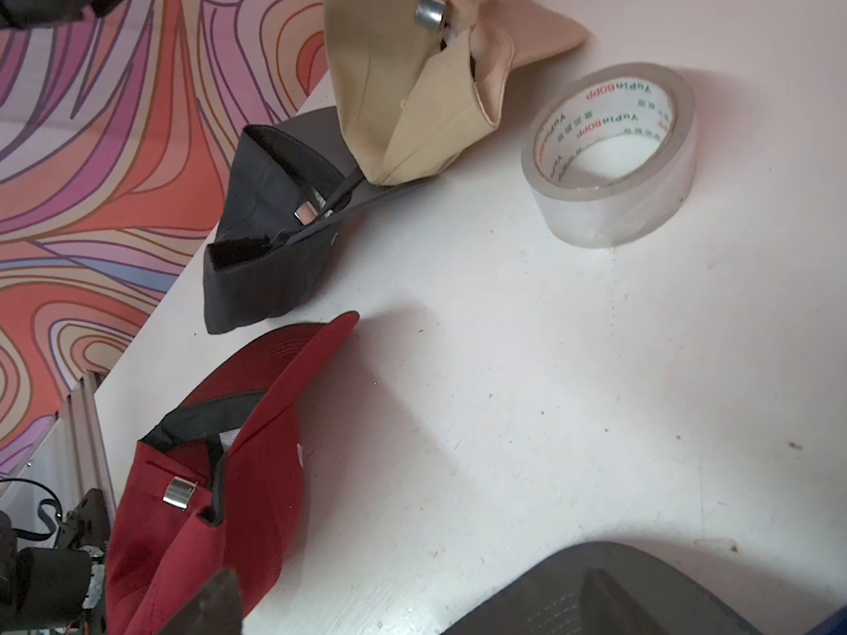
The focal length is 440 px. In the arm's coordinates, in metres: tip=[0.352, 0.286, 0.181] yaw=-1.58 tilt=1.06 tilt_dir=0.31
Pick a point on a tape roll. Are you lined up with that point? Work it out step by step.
Tape roll: pixel (620, 120)
Where the gripper would land if lowered vertically: (570, 604)
Offset right in the picture ~ 0.080 m
Offset up in the picture ~ 0.275 m
Picture right, in the arm's axes = (cos(yaw), sin(yaw)) = (cos(-1.58), sin(-1.58)) = (-0.009, -1.000)
Picture up, in the arm's axes = (-sin(yaw), cos(yaw)) = (1.000, -0.009)
Move = offset right * picture right + offset up * picture up = 0.080 * (-0.009, -1.000) + 0.275 * (1.000, -0.009) = (0.274, -0.082) m
New position = tip + move = (0.352, 0.286) + (0.274, -0.082) = (0.626, 0.204) m
Length of the move = sqrt(0.274**2 + (-0.082)**2) = 0.286 m
Lined up (within 0.02 m)? 0.286 >= 0.02, so no
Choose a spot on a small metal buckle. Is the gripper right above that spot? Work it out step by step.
Small metal buckle: pixel (182, 488)
Where the gripper would land if lowered vertically: (570, 604)
Offset right in the picture ~ -0.268 m
Offset up in the picture ~ 0.070 m
Picture right, in the arm's axes = (cos(yaw), sin(yaw)) = (cos(-1.58), sin(-1.58)) = (-0.009, -1.000)
Picture up, in the arm's axes = (-sin(yaw), cos(yaw)) = (1.000, -0.009)
Move = offset right * picture right + offset up * picture up = -0.268 * (-0.009, -1.000) + 0.070 * (1.000, -0.009) = (0.072, 0.267) m
New position = tip + move = (0.352, 0.286) + (0.072, 0.267) = (0.424, 0.553) m
Length of the move = sqrt(0.072**2 + 0.267**2) = 0.277 m
Lined up (within 0.02 m)? 0.277 >= 0.02, so no
